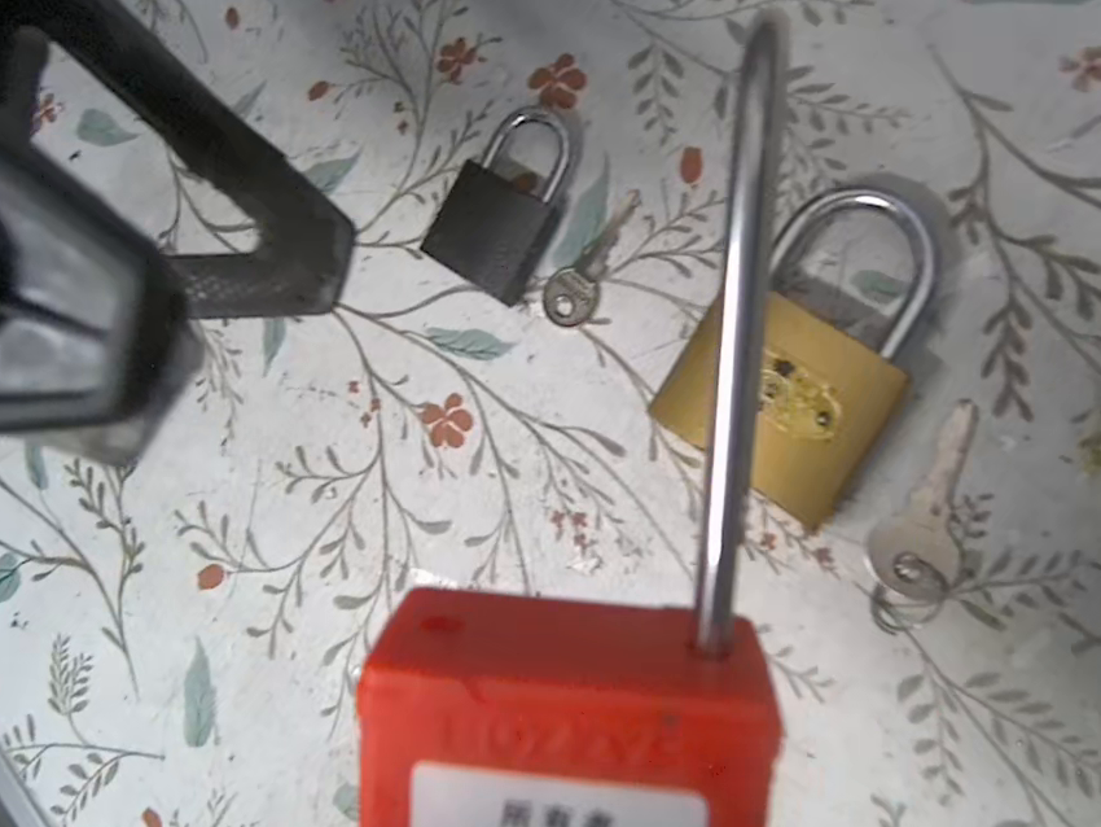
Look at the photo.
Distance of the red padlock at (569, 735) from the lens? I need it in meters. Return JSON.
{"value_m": 0.077}
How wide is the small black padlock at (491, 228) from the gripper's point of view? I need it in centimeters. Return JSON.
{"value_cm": 3.3}
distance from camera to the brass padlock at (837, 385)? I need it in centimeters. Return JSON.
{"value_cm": 19.6}
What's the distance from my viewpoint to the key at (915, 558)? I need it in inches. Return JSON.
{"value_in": 7.8}
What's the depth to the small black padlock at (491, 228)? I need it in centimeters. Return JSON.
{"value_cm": 24.0}
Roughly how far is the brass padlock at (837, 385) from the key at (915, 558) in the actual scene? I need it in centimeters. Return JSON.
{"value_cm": 4.1}
